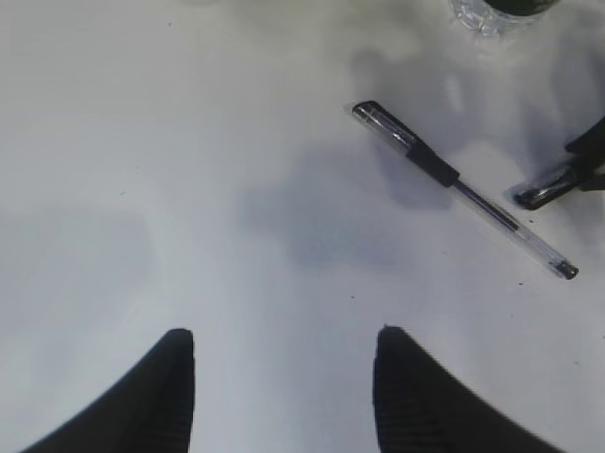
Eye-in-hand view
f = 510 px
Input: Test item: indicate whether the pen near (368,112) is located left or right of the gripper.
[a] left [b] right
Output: [b]
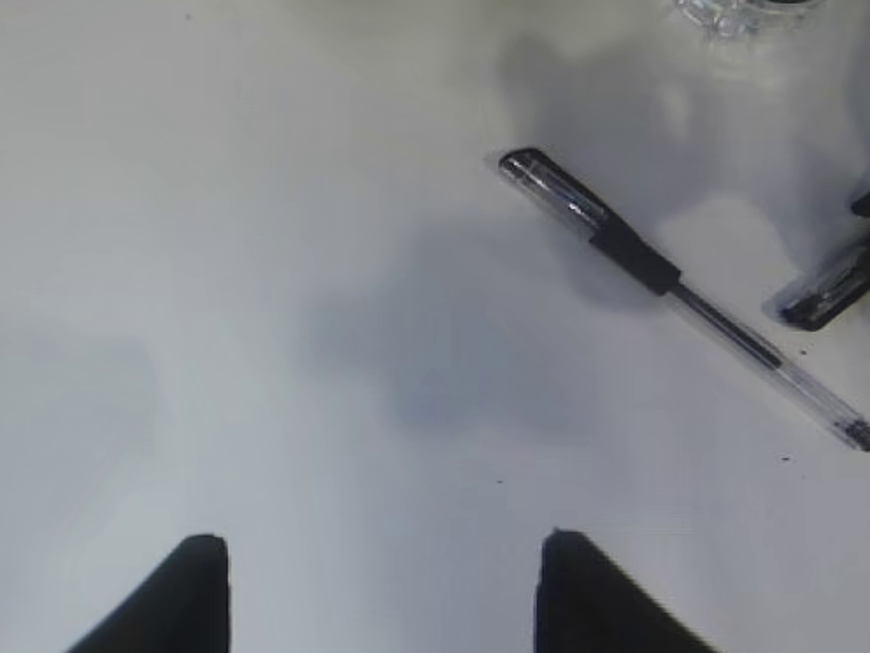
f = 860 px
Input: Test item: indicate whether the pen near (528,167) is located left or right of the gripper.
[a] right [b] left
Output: [a]
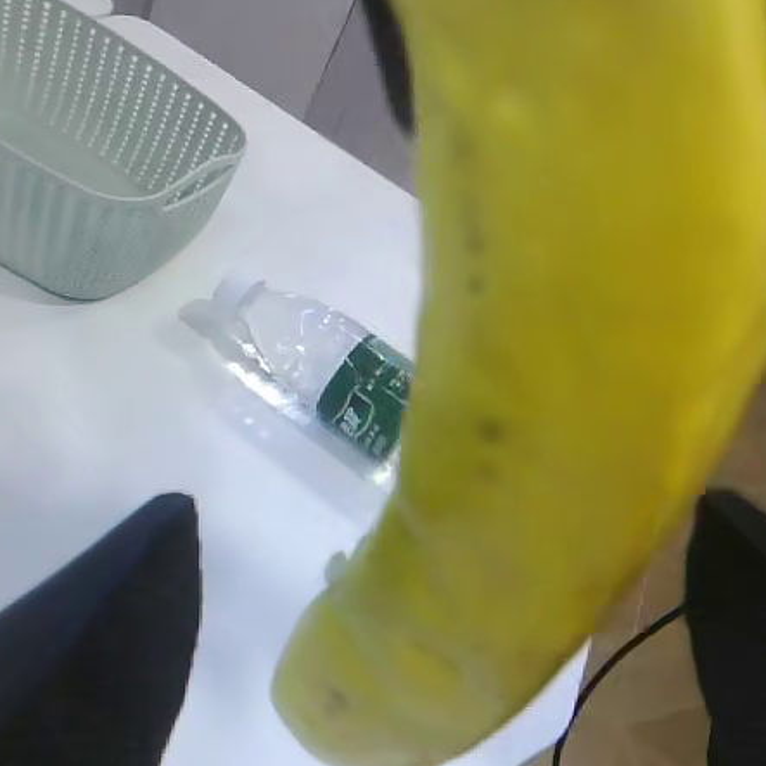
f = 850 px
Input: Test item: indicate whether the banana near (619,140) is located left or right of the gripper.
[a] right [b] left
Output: [a]
